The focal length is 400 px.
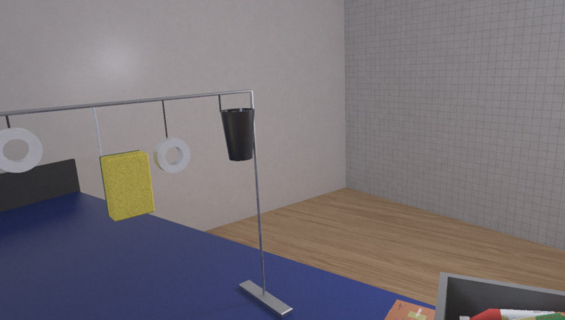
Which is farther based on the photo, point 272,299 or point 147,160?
point 272,299

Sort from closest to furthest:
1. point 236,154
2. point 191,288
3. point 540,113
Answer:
point 236,154 < point 191,288 < point 540,113

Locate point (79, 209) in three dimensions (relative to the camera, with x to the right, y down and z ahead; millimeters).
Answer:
(-792, 191, 1544)

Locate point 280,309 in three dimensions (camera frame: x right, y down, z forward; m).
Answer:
(-0.005, 0.313, 0.830)

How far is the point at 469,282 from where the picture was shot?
0.618 m

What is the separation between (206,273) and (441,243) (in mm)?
2013

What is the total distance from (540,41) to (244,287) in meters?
2.347

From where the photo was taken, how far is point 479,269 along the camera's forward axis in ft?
7.374

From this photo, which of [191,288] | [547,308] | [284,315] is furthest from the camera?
[191,288]

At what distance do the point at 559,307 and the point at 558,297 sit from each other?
0.056ft

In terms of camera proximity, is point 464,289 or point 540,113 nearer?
point 464,289

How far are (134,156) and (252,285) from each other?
1.509 feet

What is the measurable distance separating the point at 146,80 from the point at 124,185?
2093 mm

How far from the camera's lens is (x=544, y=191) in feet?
8.030

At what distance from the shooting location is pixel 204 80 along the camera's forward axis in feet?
9.097

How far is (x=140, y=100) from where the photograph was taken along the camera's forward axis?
640mm

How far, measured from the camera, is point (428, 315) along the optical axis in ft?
2.380

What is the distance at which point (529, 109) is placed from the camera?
2.431 metres

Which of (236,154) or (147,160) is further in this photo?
(236,154)

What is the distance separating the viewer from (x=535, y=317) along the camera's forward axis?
44.8 cm

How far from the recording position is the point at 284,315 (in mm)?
820

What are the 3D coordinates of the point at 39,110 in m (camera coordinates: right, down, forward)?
(-0.340, -0.069, 0.553)

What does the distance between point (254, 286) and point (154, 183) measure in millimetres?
1929
